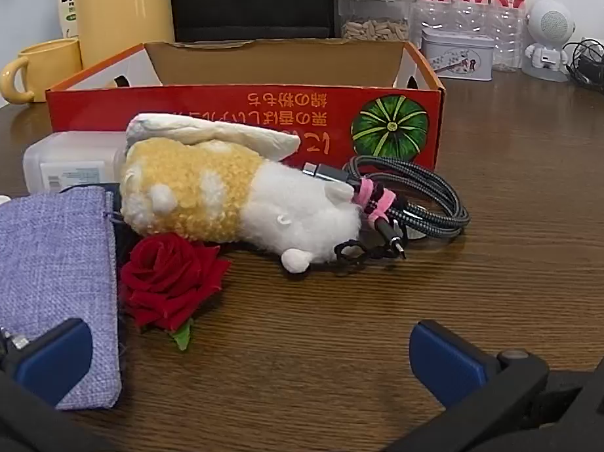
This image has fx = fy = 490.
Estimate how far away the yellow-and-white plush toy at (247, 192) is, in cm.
26.2
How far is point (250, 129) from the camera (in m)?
0.31
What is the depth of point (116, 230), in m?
0.27
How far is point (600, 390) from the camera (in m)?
0.07
